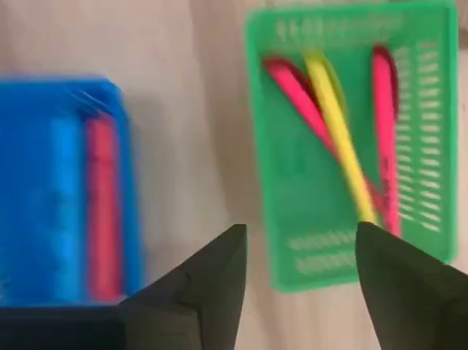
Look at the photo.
### Should a rope on the yellow marker at column 329, row 96 be pulled rightwards to centre it in the frame?
no

### To get the yellow marker at column 329, row 96 out of the picture by the shortest sideways route, do I slide it left or right?
right

